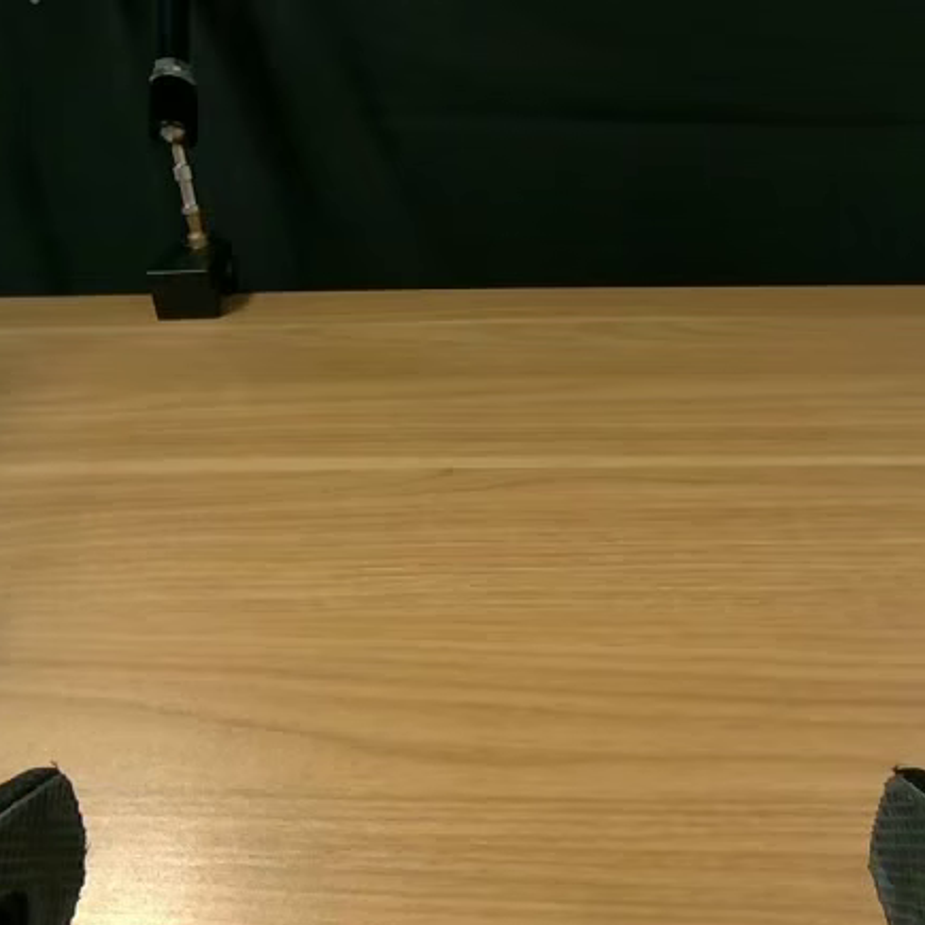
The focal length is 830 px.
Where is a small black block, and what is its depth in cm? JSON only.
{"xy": [192, 281], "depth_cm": 56.4}
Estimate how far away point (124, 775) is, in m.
0.27
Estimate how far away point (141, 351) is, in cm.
53.8
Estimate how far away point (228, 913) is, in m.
0.23
